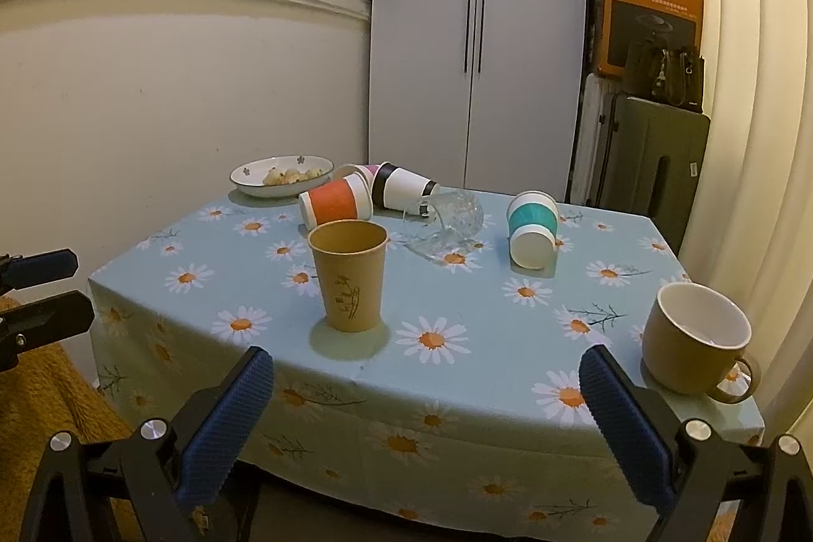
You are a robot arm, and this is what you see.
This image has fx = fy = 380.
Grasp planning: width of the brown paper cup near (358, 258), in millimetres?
I'd estimate 56 mm.
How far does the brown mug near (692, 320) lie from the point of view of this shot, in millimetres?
The brown mug near (692, 320) sits about 307 mm away.
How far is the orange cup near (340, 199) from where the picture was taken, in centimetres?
Roughly 51.5 cm.
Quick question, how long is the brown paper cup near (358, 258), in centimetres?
I'd guess 10.4 cm.
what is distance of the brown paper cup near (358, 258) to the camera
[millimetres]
About 300 mm from the camera.
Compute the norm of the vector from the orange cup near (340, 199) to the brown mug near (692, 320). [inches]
My estimate is 18.0 in.
